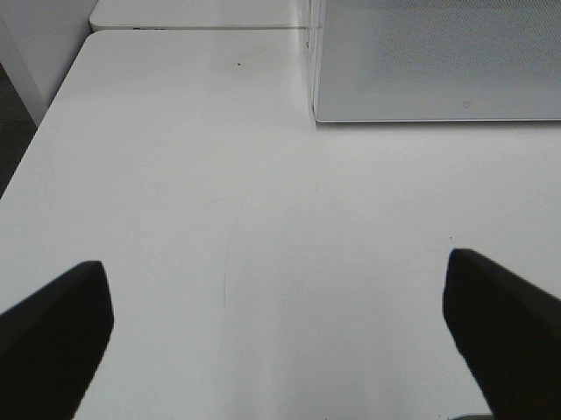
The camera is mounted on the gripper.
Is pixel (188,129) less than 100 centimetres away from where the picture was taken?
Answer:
Yes.
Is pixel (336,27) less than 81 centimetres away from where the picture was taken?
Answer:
Yes.
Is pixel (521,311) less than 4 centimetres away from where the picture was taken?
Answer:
No.
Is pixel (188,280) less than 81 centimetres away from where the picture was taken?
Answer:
Yes.
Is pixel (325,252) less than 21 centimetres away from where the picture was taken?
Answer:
No.
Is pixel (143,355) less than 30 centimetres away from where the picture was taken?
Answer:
No.
